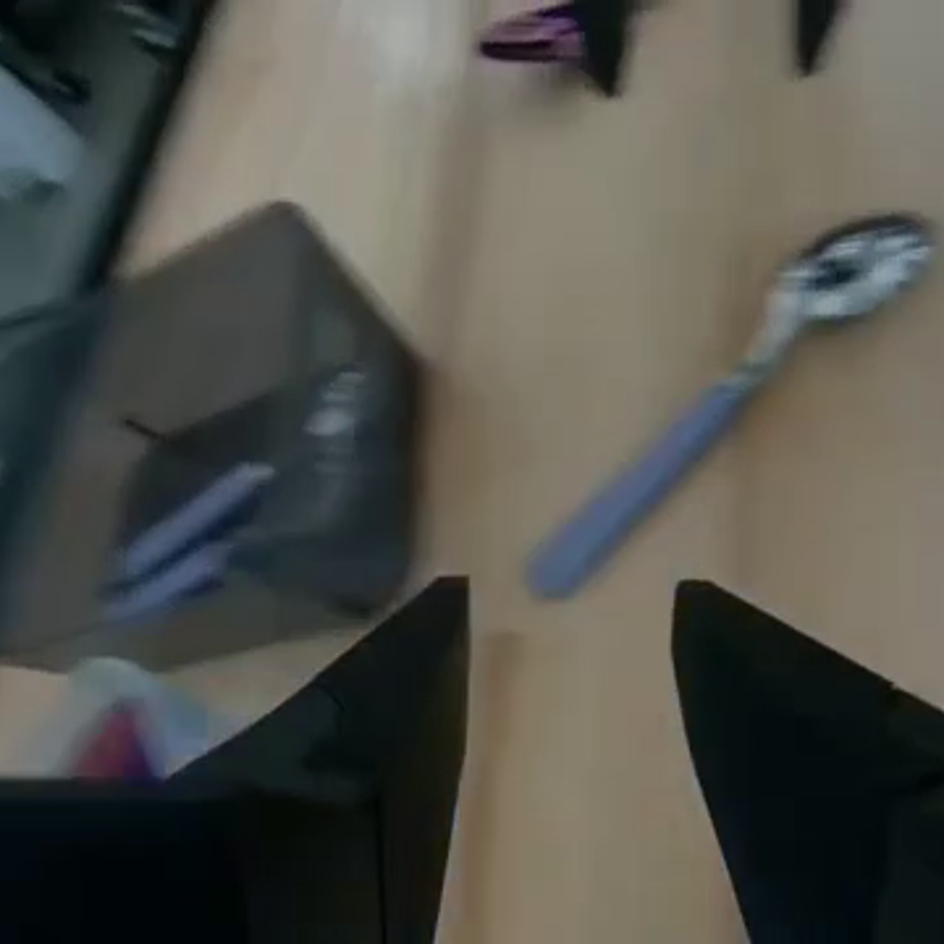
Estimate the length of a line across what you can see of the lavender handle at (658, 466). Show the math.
Physical size ~ 9.1 cm
Edges: (535, 590), (739, 386)
Size in pixels = sqrt((739 - 535)**2 + (590 - 386)**2) = 288 px
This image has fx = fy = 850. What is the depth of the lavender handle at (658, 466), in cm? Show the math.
Distance from the camera = focal length * physical size / size in pixels = 850 * 9.1 / 288 = 26.9 cm
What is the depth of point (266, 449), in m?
0.38
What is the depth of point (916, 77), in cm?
28.8
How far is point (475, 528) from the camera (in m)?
0.30
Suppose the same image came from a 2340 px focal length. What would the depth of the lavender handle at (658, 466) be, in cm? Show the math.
Distance from the camera = focal length * physical size / size in pixels = 2340 * 9.1 / 288 = 73.9 cm
